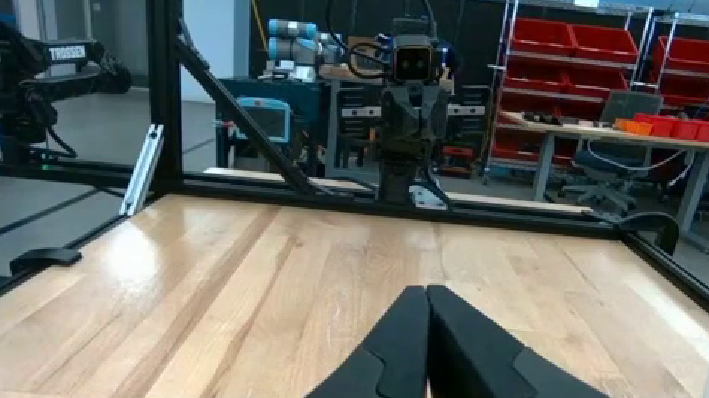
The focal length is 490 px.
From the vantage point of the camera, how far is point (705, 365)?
420mm

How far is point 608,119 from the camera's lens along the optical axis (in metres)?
3.457

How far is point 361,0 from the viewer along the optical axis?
356.9 centimetres

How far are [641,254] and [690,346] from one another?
25.0cm

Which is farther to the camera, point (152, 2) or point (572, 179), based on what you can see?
point (572, 179)

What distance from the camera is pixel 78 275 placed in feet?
1.603

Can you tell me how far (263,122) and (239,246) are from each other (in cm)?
228.2

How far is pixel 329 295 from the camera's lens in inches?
19.32

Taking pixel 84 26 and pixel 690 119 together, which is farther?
pixel 84 26

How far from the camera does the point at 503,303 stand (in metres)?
0.507

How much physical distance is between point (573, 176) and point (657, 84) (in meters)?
0.907

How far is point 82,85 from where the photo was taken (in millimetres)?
792

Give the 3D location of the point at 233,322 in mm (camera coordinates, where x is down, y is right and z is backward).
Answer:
(110, -106, -428)

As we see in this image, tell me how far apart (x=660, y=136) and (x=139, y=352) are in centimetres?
339.0

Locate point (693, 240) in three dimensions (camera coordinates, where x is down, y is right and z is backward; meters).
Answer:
(0.285, 2.317, -3.189)

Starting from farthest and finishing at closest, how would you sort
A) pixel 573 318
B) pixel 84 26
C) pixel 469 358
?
pixel 84 26
pixel 573 318
pixel 469 358

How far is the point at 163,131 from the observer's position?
73.4 cm

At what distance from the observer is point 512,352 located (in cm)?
7.0

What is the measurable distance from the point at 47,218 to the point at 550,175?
338.5 centimetres

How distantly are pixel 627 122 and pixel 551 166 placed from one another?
24.91 inches

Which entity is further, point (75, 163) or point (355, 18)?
point (355, 18)

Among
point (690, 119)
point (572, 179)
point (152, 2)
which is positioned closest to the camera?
point (152, 2)

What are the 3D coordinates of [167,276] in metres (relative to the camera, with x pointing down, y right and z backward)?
(0.080, -0.191, -0.501)
